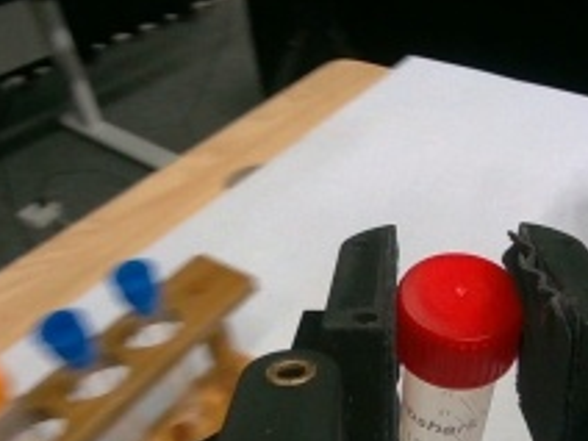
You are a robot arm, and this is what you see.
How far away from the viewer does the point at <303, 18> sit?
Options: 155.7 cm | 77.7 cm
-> 155.7 cm
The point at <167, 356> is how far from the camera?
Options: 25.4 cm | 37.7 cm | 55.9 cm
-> 25.4 cm
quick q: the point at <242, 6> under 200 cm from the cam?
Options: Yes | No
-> No
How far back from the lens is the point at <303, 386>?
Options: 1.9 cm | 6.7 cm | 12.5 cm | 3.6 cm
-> 6.7 cm
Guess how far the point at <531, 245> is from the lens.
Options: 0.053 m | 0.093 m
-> 0.093 m
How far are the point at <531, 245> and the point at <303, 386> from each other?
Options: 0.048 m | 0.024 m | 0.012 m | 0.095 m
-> 0.048 m
